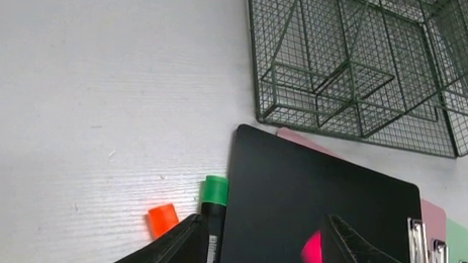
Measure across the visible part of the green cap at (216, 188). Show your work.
Actual span ≈ 2.9 cm
Edge pixels: (214, 202), (218, 176)
Apparent span = √((218 − 214)² + (202 − 176)²) = 26 px
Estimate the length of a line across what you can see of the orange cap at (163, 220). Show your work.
Actual span ≈ 2.6 cm
Edge pixels: (149, 225), (176, 216)
Apparent span = √((176 − 149)² + (225 − 216)²) = 28 px
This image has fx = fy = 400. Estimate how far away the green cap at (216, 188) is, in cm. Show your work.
Depth = focal length × actual span / apparent span = 400 × 2.9 / 26 = 44.6 cm
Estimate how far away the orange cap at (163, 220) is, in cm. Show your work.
Depth = focal length × actual span / apparent span = 400 × 2.6 / 28 = 37.1 cm
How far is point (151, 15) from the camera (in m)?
0.478
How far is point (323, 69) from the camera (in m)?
0.594
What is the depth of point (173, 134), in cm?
43.7
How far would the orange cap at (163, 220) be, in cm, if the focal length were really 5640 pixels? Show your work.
Depth = focal length × actual span / apparent span = 5640 × 2.6 / 28 = 523.7 cm
